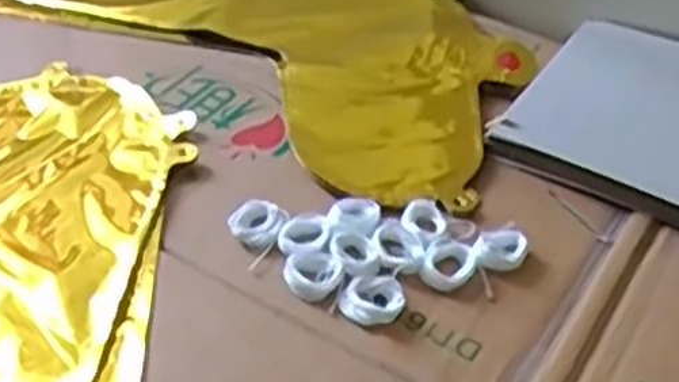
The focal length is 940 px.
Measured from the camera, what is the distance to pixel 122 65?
635 millimetres

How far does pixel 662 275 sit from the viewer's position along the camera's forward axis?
49.9cm

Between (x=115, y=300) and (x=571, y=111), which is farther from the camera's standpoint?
(x=571, y=111)

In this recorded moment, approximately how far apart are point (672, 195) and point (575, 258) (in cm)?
7.7

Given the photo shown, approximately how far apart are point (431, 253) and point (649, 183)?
0.472 feet

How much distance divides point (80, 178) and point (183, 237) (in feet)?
0.251

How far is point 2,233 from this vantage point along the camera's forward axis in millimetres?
489

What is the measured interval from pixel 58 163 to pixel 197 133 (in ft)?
0.278

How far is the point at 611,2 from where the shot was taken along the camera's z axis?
723mm

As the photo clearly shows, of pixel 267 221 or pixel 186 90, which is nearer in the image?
pixel 267 221

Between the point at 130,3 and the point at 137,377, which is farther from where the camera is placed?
the point at 130,3

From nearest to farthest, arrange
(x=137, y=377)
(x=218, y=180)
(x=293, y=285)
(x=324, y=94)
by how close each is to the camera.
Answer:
(x=137, y=377) → (x=293, y=285) → (x=218, y=180) → (x=324, y=94)

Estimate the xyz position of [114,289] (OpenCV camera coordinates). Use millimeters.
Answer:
(-111, 49, 463)

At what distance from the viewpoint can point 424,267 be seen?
481 millimetres

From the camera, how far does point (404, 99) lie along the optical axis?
600mm

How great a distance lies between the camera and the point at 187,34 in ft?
2.168

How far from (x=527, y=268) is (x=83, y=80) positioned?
0.313 m

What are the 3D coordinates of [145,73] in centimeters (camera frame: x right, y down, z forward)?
(-13.1, -7.9, 62.7)

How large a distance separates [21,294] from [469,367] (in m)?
0.220

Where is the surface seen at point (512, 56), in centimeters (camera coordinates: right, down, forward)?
(11.6, -9.0, 62.9)

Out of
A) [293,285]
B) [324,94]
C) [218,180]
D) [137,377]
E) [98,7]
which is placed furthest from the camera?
[98,7]

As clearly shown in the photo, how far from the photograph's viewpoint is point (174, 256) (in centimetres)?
49.0

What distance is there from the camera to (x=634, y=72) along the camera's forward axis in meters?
0.616
